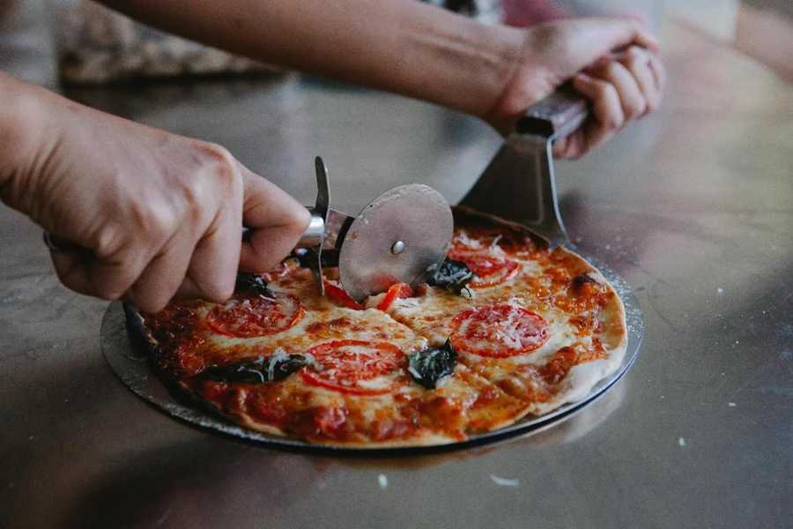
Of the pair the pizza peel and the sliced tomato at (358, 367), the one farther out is the pizza peel.
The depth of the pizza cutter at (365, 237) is 692 millimetres.
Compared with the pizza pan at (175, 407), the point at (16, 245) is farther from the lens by 205 millimetres.
